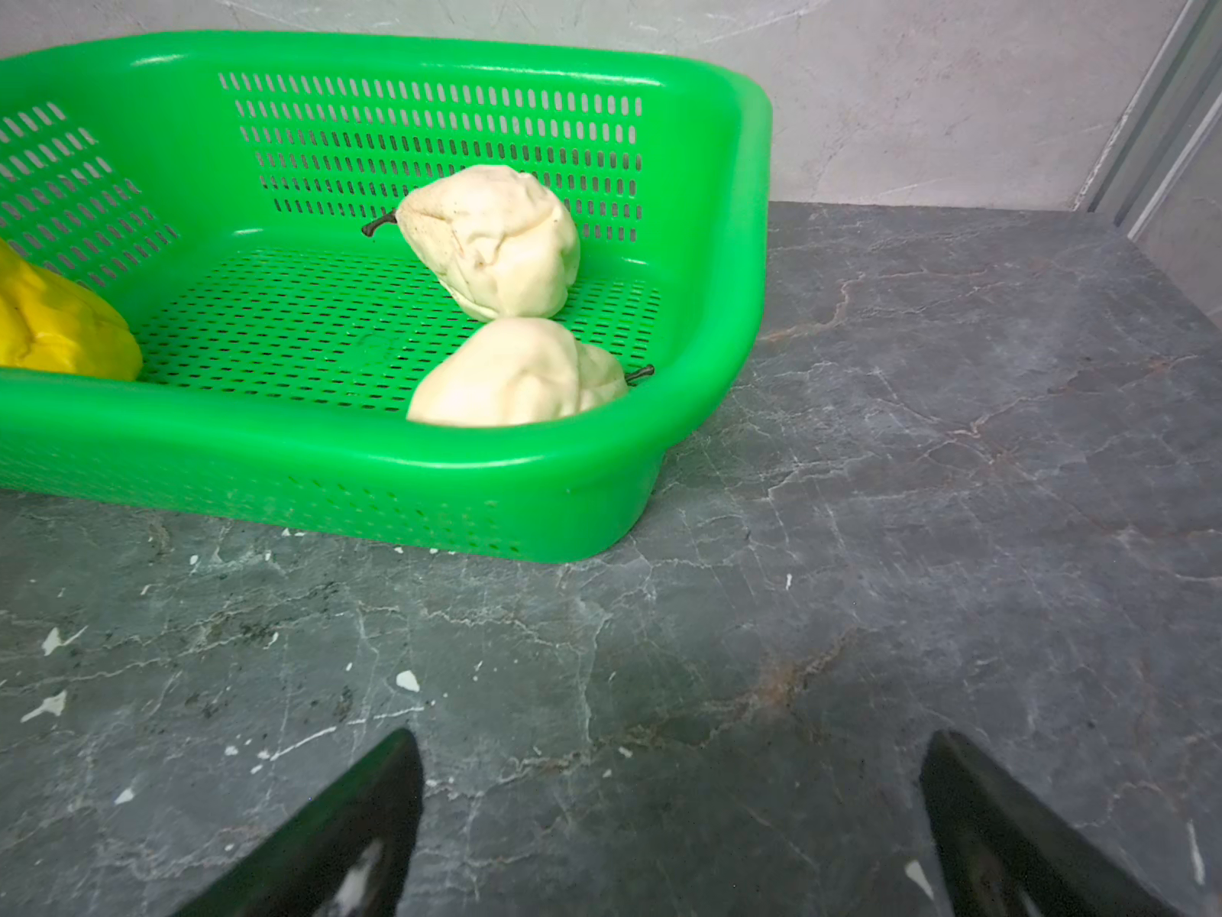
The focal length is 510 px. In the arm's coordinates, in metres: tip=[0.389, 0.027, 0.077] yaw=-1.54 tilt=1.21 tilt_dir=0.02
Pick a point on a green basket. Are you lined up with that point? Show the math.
Green basket: at (188, 163)
Where the gripper would land if lowered straight down: (683, 826)
Gap right in the image ~ -0.300 m
Gap up in the image ~ 0.299 m
Image right, in the arm's axes = (cos(yaw), sin(yaw)) = (cos(-1.54), sin(-1.54)) = (0.031, -1.000)
Image up, in the arm's axes = (-sin(yaw), cos(yaw)) = (1.000, 0.031)
Move = gap right * image right + gap up * image up = -0.300 * (0.031, -1.000) + 0.299 * (1.000, 0.031) = (0.290, 0.309) m
Goal = tip + move = (0.389, 0.027) + (0.290, 0.309) = (0.679, 0.336) m
Length of the move = sqrt(0.290**2 + 0.309**2) = 0.424 m
Lined up (within 0.02 m)? 0.424 >= 0.02, so no
